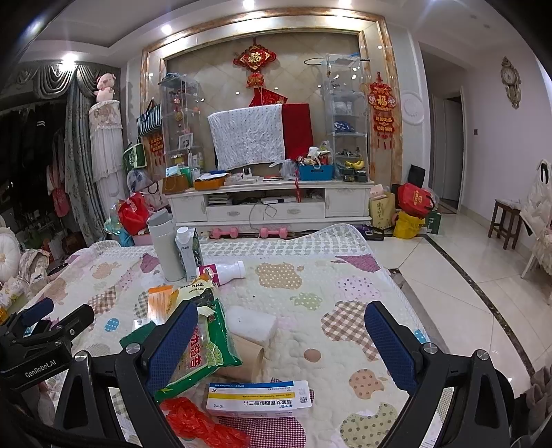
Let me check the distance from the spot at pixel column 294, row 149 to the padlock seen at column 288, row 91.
No padlock in view

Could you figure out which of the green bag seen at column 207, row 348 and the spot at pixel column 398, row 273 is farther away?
The spot at pixel column 398, row 273

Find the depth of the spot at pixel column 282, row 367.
Around 10.3 in

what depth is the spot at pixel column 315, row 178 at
Around 66.5 in

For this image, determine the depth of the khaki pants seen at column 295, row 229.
Khaki pants not visible

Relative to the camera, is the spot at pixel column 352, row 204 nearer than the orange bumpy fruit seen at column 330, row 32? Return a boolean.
No orange bumpy fruit in this image

